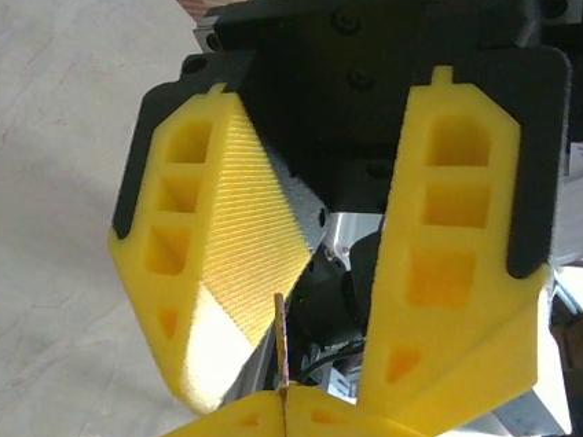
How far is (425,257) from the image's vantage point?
88 millimetres

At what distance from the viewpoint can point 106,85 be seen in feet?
1.538

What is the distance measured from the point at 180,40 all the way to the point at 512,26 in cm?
53.5

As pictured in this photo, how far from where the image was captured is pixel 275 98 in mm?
130

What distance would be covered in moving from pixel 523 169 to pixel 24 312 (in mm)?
332

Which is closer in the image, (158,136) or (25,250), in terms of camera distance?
(158,136)

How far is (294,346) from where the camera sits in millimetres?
511

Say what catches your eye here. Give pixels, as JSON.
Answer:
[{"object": "key", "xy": [281, 338]}]

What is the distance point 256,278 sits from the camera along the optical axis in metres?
0.122

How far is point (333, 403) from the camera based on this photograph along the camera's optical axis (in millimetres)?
84

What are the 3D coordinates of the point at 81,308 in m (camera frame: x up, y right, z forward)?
(-0.062, -0.144, 0.368)

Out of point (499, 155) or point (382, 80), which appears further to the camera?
point (382, 80)

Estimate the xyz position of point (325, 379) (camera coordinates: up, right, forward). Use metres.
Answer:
(-0.157, 0.033, 0.527)

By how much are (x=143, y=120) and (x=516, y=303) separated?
0.084m

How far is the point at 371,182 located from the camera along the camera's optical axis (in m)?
0.151

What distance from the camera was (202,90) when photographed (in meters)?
0.117

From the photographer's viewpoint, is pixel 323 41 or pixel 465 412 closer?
pixel 465 412
